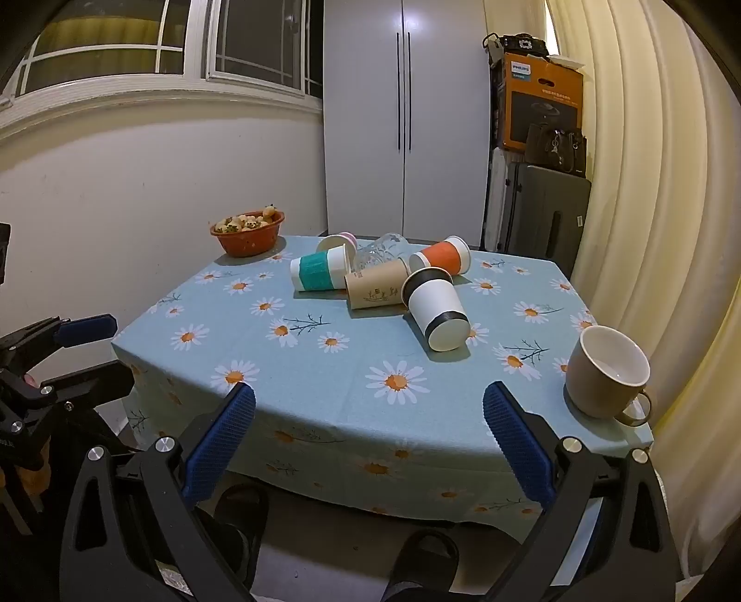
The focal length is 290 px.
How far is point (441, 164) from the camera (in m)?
1.46
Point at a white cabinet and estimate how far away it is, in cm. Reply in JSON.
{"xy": [408, 116], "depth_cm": 135.4}
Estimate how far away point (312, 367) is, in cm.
31.5
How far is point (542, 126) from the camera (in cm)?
88.8
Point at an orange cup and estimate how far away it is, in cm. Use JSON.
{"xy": [442, 256], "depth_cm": 45.8}
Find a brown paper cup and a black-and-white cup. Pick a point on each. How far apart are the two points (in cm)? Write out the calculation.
Brown paper cup: pixel (378, 284), depth ~ 38.6 cm
Black-and-white cup: pixel (438, 308), depth ~ 31.9 cm
Gap in the image plane ~ 7.4 cm
Depth gap = 38.6 - 31.9 = 6.7 cm
Total distance = sqrt(gap in the image plane**2 + depth gap**2) = sqrt(7.4**2 + 6.7**2) = 10.0 cm
